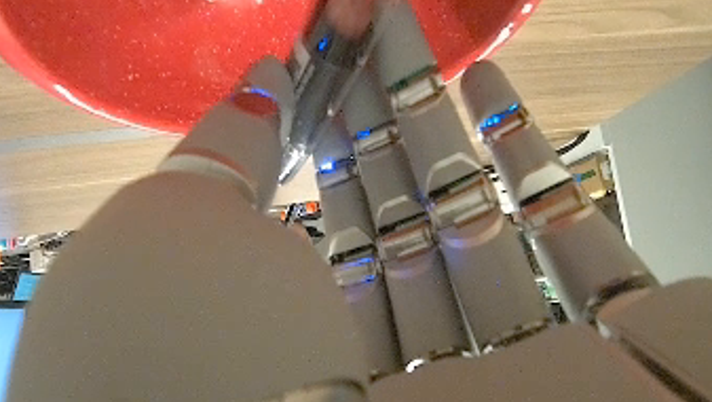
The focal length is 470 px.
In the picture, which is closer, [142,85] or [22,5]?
[22,5]

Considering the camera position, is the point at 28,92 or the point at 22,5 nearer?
the point at 22,5

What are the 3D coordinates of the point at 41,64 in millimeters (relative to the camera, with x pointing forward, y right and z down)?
(142, -98, -38)

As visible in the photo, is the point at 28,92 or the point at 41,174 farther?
the point at 41,174

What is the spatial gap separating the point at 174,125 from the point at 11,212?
0.359 meters

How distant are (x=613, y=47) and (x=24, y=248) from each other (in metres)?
1.272

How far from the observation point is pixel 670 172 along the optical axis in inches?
63.87

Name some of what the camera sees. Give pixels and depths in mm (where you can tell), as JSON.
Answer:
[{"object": "bowl", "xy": [174, 9], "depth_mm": 192}, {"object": "lipstick", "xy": [341, 41]}]

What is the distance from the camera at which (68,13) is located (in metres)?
0.151

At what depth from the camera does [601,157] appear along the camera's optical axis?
1.622 meters

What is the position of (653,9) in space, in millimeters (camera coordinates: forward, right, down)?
(294, 170, -100)

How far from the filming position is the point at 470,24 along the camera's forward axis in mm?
180

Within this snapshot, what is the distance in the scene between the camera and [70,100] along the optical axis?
16.0 centimetres

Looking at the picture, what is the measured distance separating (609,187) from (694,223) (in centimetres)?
28.3

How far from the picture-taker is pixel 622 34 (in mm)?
316

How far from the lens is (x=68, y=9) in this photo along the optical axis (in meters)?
0.151

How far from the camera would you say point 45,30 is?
141mm

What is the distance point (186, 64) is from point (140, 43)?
0.021 m
